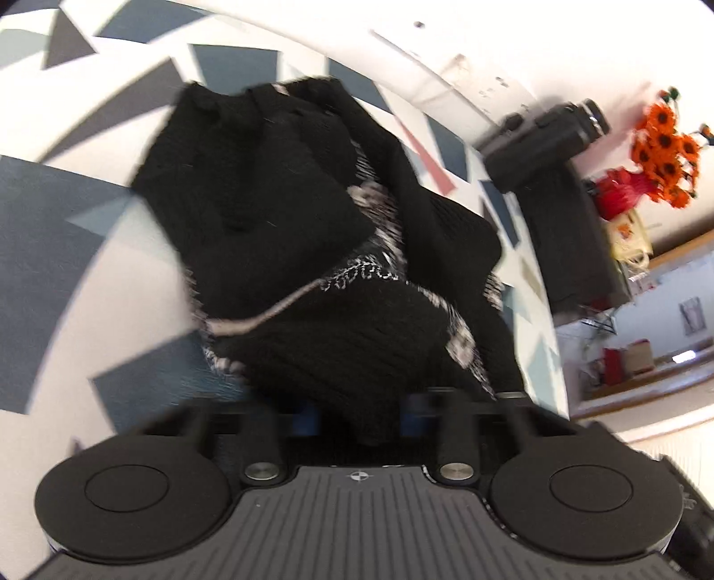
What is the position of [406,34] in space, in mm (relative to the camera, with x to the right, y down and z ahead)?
(65, -339, 332)

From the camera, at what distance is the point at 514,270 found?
46.3 centimetres

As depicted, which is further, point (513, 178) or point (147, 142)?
point (513, 178)

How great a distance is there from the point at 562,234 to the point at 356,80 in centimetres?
45.1

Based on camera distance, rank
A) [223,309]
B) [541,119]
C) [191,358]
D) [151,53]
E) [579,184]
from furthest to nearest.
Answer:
[579,184] > [541,119] > [151,53] > [191,358] > [223,309]

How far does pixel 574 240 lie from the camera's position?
0.516 meters

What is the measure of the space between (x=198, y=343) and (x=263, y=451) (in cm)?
11.3

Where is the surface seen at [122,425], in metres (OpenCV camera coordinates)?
(-0.112, 0.062, 0.120)

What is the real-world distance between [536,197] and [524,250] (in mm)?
144

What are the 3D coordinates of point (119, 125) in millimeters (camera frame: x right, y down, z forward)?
(-160, -114, 159)

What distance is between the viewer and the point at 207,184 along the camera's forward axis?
168mm

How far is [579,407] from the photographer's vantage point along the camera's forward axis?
85.65 inches

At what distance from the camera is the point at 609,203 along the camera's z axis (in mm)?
509

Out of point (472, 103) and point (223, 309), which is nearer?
point (223, 309)

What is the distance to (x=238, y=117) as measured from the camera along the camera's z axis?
184mm

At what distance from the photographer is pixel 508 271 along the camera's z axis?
44.9 cm

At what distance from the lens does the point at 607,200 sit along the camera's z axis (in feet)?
1.676

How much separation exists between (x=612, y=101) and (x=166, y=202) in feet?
2.376

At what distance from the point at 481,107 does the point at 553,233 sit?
0.271m

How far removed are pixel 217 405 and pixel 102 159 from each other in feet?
0.580

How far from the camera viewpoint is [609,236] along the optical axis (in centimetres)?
50.4

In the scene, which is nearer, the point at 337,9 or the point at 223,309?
the point at 223,309

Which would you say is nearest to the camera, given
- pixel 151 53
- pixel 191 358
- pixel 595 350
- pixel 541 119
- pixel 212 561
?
pixel 212 561
